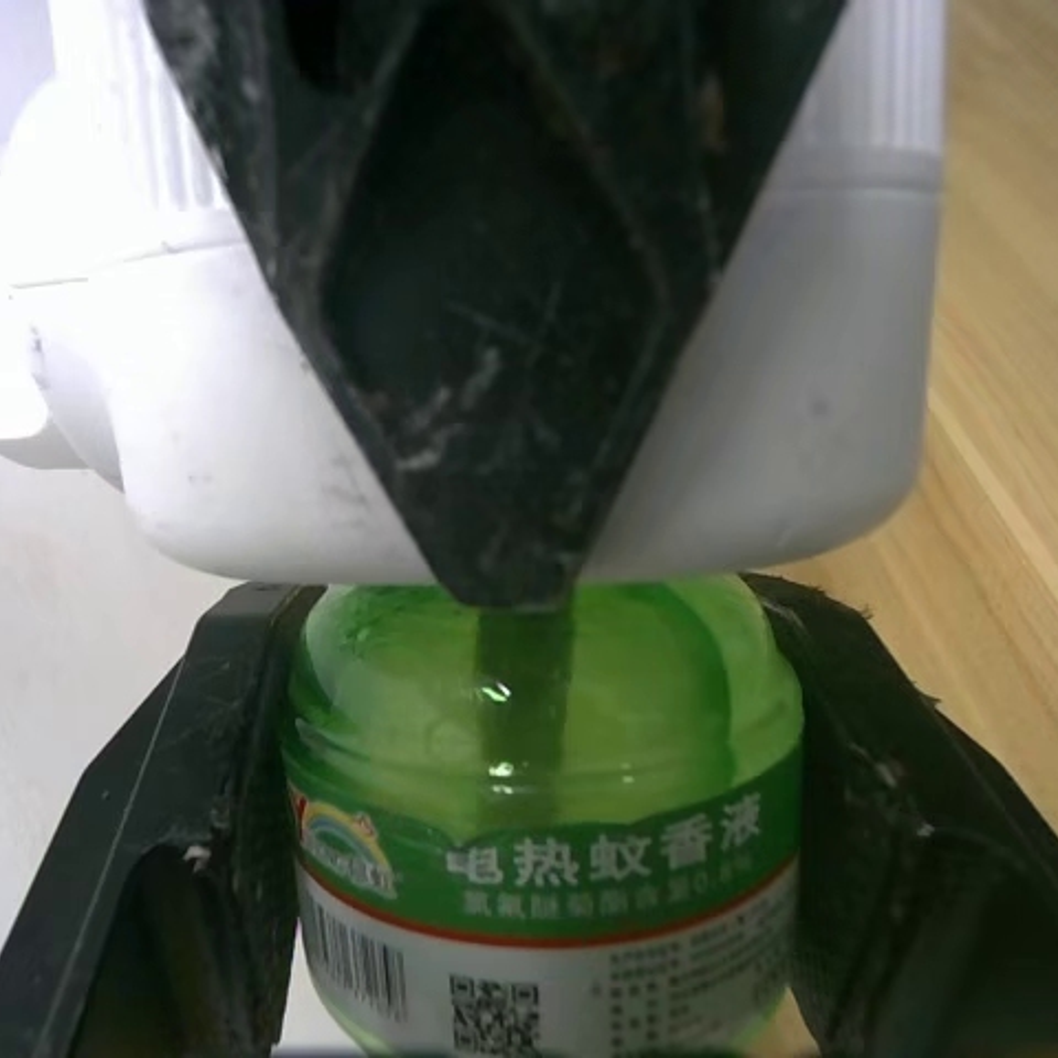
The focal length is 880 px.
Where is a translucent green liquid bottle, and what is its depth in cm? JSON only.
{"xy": [545, 803], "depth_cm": 5.7}
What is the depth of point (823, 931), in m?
0.066
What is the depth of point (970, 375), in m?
0.230
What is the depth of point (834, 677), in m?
0.068
